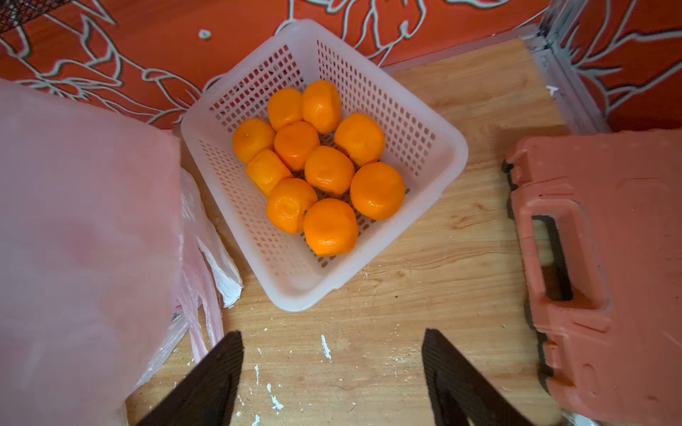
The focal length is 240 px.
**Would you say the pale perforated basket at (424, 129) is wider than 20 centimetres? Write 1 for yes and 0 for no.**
1

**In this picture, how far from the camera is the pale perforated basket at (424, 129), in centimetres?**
~28.6 centimetres

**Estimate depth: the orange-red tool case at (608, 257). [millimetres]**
~236 millimetres

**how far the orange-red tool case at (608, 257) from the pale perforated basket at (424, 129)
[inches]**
~8.6 inches

